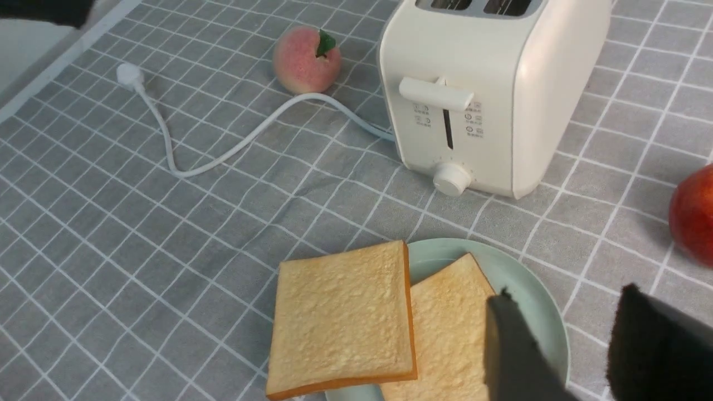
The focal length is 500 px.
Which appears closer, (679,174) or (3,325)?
(679,174)

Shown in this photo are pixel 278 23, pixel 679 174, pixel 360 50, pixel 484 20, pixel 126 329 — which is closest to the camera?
pixel 484 20

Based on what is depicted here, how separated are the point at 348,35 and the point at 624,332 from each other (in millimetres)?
644

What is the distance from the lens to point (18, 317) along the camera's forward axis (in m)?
0.547

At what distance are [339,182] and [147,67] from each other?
42.6 cm

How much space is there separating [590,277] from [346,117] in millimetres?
318

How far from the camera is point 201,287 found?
0.504 m

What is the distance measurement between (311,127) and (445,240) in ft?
0.779

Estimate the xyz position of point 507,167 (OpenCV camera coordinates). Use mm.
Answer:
(113, -34, 408)

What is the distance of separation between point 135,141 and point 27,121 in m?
0.242

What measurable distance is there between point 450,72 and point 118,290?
1.332ft

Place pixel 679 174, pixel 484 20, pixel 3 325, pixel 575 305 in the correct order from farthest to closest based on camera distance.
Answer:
pixel 3 325 > pixel 679 174 > pixel 575 305 > pixel 484 20

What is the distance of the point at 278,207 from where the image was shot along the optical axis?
539 mm

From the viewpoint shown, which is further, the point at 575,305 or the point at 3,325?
the point at 3,325

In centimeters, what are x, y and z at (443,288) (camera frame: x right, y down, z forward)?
(6.3, 6.5, 41.9)

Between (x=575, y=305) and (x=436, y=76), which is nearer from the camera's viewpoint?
(x=436, y=76)

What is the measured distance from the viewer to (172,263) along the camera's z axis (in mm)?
533

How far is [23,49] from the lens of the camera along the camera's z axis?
81.5cm

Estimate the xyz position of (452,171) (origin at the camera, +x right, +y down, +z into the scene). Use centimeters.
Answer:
(7.3, -3.3, 43.5)

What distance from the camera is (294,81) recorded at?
0.583 m

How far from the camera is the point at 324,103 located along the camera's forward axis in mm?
619

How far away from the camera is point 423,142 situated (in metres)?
0.437

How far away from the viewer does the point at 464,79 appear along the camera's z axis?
1.178ft
